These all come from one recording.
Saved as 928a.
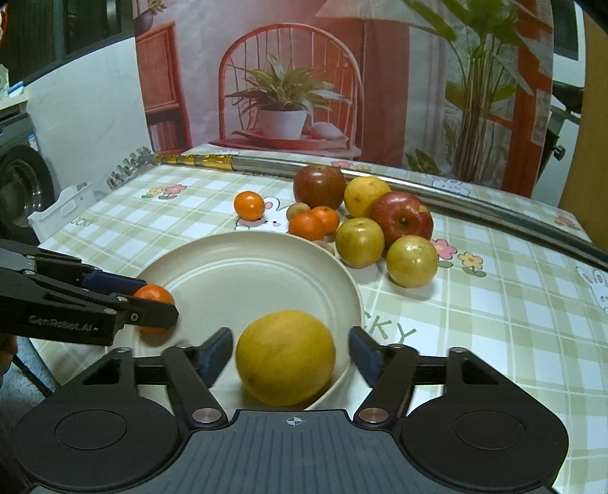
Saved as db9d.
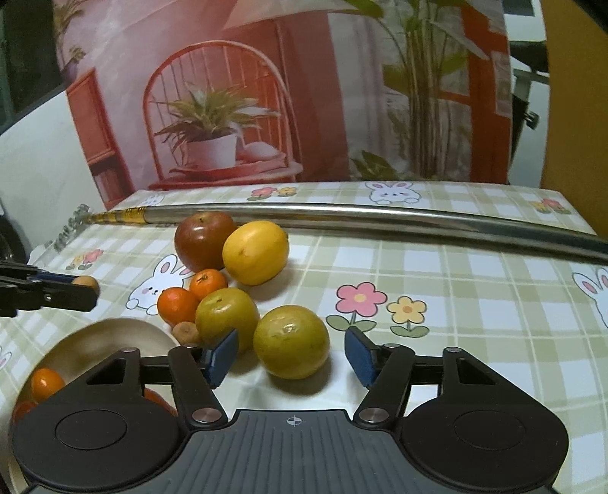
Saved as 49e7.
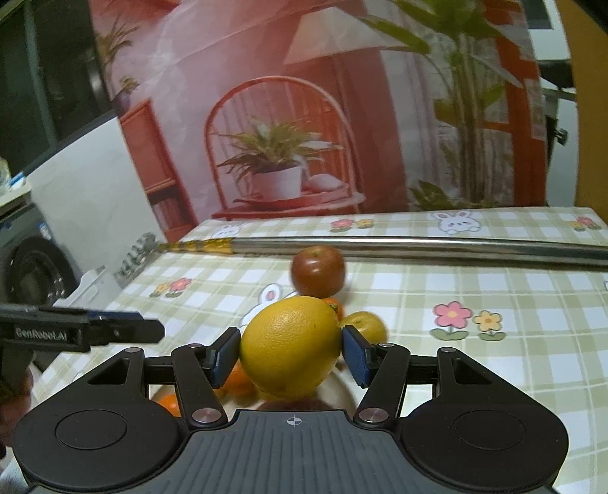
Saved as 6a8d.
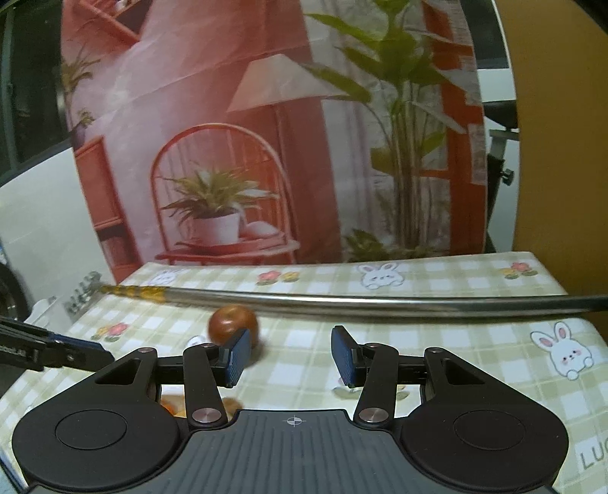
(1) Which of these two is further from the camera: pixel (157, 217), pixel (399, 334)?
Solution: pixel (157, 217)
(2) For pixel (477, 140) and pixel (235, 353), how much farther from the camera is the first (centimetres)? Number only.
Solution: 41.0
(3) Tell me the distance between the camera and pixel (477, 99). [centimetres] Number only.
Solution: 47.0
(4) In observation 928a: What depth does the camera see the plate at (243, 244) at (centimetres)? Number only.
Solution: 26.8
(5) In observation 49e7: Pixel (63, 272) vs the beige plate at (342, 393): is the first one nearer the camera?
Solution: no
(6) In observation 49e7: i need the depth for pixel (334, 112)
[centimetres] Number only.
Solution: 59.1
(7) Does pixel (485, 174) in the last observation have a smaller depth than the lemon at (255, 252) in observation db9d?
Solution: no
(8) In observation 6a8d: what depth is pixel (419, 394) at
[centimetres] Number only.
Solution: 23.5
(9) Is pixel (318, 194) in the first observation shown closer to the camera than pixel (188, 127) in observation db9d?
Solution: yes
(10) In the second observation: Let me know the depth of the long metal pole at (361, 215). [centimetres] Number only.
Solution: 28.6
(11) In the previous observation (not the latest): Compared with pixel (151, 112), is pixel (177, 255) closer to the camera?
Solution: yes
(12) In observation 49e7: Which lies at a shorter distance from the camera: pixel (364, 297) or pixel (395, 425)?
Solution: pixel (395, 425)
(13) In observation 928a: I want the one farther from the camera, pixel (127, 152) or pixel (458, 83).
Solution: pixel (127, 152)
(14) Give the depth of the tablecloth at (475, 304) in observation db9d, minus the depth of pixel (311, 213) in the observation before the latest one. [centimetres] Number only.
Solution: -57.8
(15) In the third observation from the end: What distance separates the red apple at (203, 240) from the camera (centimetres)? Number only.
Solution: 26.0
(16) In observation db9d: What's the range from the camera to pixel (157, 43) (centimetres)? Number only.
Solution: 48.5
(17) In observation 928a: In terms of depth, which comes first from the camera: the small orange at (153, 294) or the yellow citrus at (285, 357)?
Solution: yellow citrus
